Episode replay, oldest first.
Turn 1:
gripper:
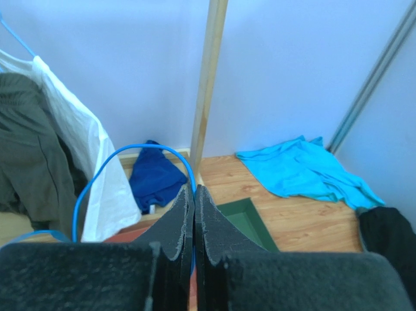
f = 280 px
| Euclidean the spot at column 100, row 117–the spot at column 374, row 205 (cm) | 82.9 |
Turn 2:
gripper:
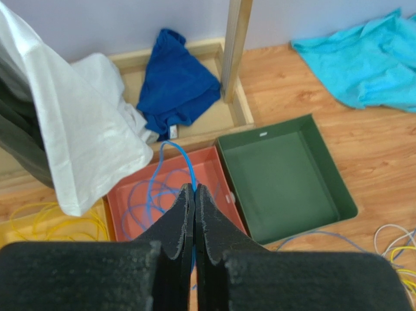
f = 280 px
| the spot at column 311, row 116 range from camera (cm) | 52.7 |
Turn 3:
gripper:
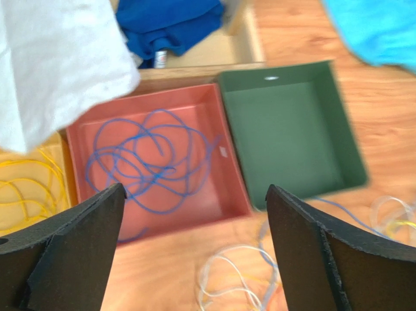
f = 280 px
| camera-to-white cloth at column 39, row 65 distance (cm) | 16.4 |
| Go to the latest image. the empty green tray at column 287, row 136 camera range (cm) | 45.7 |
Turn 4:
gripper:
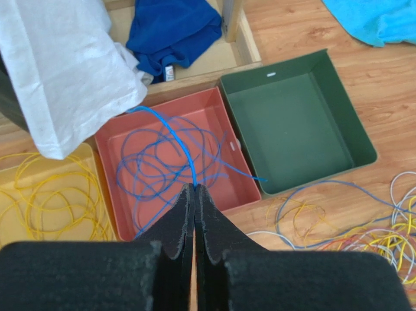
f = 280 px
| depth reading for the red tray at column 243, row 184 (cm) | 44.5 |
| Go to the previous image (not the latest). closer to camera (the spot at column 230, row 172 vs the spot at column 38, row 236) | spot at column 38, row 236 |
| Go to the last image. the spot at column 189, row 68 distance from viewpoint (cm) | 50.3 |
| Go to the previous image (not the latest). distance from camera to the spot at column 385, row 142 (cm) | 49.9 |
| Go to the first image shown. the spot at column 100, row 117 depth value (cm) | 71.0 |
